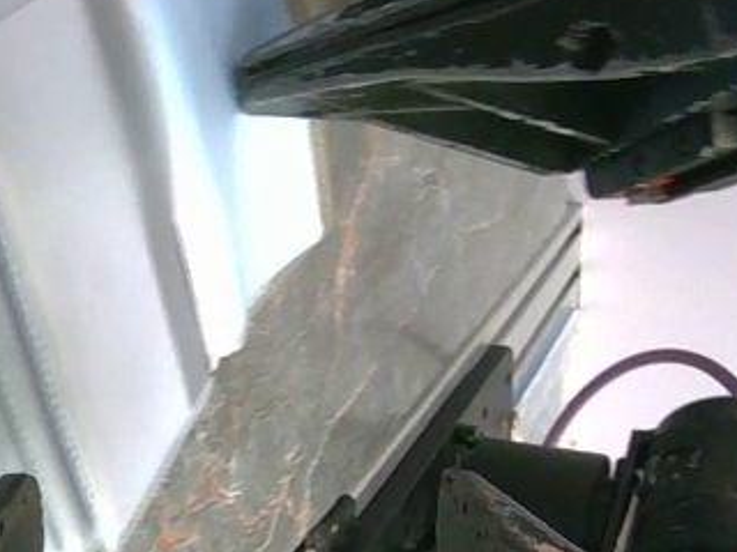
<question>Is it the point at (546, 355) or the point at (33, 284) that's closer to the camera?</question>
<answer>the point at (33, 284)</answer>
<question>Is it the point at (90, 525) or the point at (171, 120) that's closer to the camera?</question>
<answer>the point at (90, 525)</answer>
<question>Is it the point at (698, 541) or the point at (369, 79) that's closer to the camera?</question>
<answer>the point at (369, 79)</answer>
